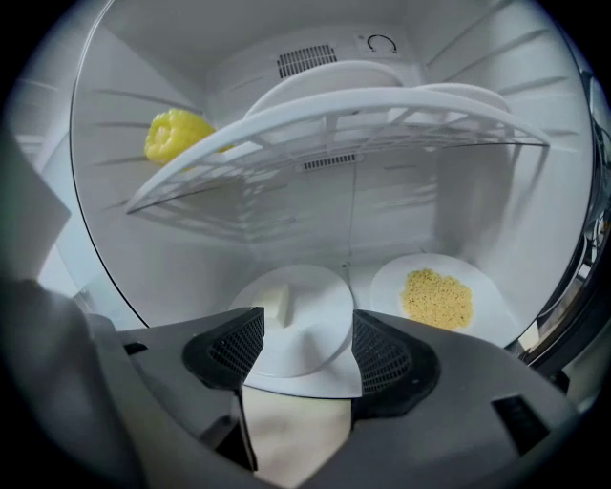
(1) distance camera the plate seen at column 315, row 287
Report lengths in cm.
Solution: Roughly 18.4 cm.
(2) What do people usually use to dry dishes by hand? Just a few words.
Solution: A tea towel.
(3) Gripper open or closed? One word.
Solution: Open
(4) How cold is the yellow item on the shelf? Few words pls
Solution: Can't tell from a photo.
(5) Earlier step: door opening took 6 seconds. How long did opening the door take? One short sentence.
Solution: Opening the door took 6 seconds.
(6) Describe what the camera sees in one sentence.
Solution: A gripper is reaching into a white fridge-like compartment with a wire shelf, white plates, a yellow item and some food.
